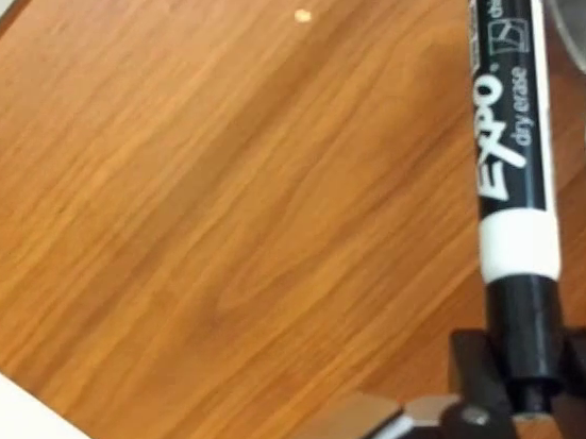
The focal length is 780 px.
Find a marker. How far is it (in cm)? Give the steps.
Location: (517, 202)
Endpoints: (476, 169), (552, 165)
Size in pixels = √((552 − 476)² + (169 − 165)²) = 76 px
Real size ≈ 1.7 cm
Distance from the camera = focal length × real size ÷ size in pixels = 780 × 1.7 ÷ 76 = 17.4 cm
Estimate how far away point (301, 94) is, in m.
0.292
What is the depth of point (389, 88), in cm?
29.4
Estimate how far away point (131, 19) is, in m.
0.280
